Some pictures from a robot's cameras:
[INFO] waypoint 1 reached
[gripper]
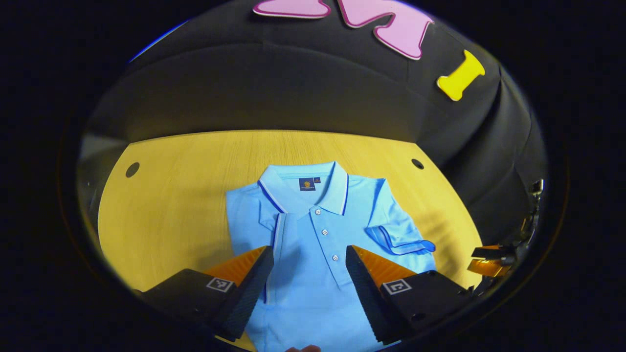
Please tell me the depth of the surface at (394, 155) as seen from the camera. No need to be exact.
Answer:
45 centimeters, roughly.
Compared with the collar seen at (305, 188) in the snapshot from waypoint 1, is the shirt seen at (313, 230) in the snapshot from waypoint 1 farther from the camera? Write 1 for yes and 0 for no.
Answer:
0
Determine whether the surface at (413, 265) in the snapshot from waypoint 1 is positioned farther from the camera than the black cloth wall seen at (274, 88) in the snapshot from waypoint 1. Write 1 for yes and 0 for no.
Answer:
0
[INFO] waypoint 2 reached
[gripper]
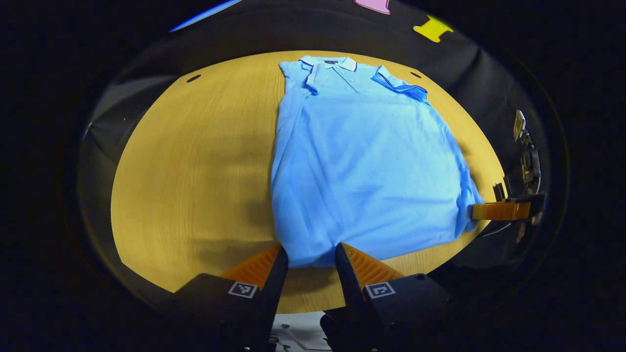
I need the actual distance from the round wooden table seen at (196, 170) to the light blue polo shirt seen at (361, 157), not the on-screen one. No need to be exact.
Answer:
That's roughly 21 centimeters.
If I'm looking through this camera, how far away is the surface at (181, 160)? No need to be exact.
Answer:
17 centimeters.
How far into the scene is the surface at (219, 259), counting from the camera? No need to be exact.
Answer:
Approximately 12 centimeters.
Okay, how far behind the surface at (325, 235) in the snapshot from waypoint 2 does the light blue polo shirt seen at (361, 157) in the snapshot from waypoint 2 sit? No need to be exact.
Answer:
5 centimeters, approximately.
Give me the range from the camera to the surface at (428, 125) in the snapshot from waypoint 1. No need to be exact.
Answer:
Somewhere near 45 centimeters.
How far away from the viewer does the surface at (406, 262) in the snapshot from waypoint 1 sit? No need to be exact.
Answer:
21 centimeters from the camera.
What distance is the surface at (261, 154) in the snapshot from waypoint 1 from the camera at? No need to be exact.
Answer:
That's 33 centimeters.
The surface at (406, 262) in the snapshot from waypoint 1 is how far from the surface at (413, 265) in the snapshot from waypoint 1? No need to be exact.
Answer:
2 centimeters or so.
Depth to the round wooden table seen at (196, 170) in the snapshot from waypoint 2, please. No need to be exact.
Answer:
Depth: 16 centimeters.
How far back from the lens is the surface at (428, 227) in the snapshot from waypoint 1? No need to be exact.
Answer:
It's 28 centimeters away.
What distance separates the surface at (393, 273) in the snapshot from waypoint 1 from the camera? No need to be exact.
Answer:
The depth is 8 centimeters.
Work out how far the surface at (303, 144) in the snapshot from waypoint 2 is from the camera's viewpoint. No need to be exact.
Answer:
Depth: 19 centimeters.
